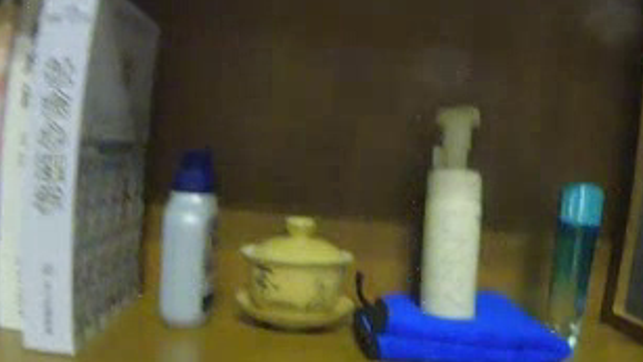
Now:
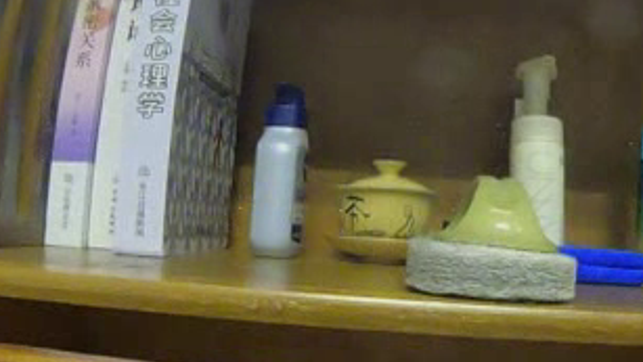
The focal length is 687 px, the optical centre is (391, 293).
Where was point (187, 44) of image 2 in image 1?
[84, 125]
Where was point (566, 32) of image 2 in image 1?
[490, 61]
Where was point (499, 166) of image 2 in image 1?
[413, 216]
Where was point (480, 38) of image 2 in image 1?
[399, 66]
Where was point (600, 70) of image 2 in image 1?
[523, 103]
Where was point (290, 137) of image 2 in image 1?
[198, 205]
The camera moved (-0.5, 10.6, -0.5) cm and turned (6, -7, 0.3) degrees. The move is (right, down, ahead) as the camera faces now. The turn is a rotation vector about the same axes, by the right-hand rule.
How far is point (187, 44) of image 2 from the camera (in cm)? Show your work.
Match in image 1: (84, 125)
Lens distortion: too large to triangulate
Estimated depth ≈ 38.3 cm
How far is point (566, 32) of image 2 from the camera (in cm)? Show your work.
Match in image 1: (490, 61)
Lens distortion: too large to triangulate
Estimated depth ≈ 58.1 cm
